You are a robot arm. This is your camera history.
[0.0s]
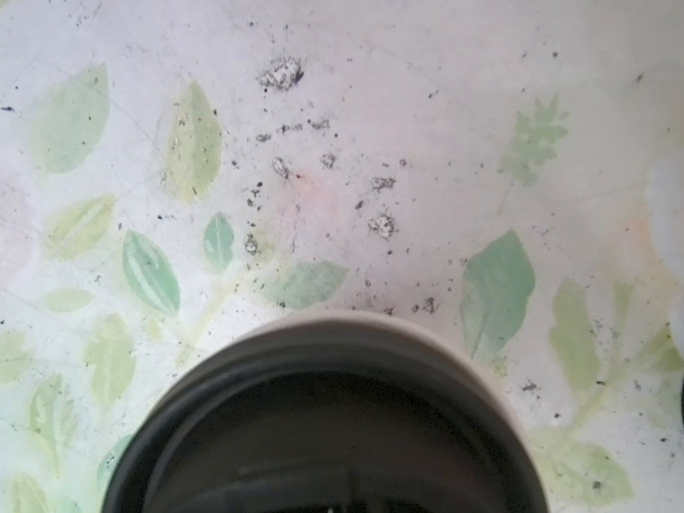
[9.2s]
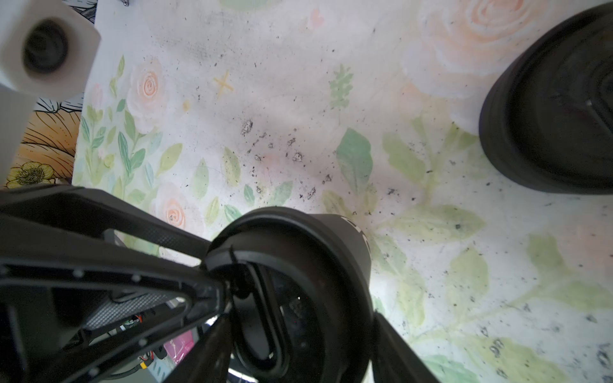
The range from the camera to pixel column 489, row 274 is 15.4 cm.
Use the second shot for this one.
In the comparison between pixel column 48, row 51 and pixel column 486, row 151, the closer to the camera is pixel column 48, row 51.
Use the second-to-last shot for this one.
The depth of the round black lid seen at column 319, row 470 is 6.7 cm.
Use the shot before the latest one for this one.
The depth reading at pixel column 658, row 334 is 21.4 cm.
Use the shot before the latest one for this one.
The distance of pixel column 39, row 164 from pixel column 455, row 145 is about 17.4 cm.
